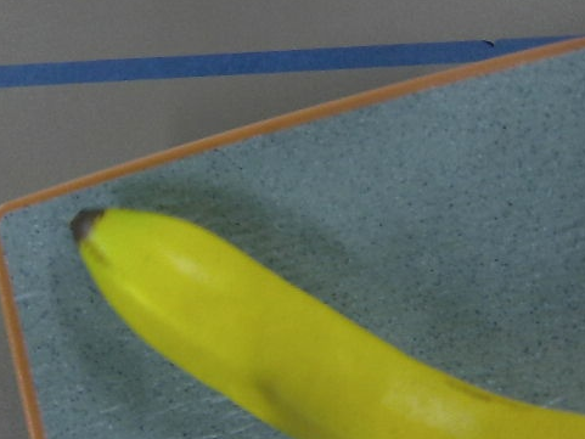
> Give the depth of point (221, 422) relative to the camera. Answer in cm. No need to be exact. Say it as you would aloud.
eighteen centimetres
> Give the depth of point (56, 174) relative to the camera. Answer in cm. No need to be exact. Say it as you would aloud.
twenty-four centimetres
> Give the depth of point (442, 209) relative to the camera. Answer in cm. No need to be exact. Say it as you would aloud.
nineteen centimetres
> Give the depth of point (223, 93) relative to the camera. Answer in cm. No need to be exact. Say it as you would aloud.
twenty-five centimetres
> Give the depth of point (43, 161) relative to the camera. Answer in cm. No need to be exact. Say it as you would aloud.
twenty-four centimetres
